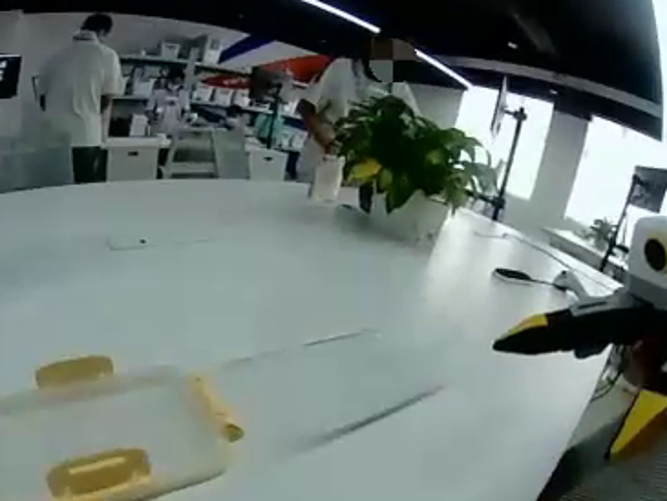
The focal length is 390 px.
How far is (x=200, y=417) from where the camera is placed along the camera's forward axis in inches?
9.54

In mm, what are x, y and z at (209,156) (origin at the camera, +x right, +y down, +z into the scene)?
(-1018, -820, 3077)

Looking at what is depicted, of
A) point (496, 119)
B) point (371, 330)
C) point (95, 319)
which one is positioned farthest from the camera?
point (496, 119)

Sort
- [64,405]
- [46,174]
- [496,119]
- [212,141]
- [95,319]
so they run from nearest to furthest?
[64,405], [95,319], [46,174], [496,119], [212,141]

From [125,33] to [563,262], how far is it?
6.424 m

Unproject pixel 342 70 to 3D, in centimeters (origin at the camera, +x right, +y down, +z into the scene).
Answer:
(5.0, -94.5, 186.3)

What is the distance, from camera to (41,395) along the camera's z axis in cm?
21.4

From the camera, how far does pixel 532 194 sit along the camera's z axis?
5.445 m

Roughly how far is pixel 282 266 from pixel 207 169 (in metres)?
2.778

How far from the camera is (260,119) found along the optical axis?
4478 millimetres

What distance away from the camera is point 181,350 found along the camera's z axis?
316 millimetres

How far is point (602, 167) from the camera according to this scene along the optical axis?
464.7cm

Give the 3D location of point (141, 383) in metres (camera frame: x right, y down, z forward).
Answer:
(-0.150, 0.097, 0.261)

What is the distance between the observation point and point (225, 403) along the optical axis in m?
0.264

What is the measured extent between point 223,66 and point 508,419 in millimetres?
6194

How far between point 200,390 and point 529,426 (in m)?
0.301

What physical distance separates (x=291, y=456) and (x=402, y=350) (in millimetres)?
202

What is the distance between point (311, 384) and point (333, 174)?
0.915 meters

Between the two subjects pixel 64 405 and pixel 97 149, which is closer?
pixel 64 405

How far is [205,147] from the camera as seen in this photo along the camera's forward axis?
305.5cm

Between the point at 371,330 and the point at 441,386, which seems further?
the point at 371,330

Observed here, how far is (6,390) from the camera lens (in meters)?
0.206

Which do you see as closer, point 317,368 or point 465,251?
point 317,368
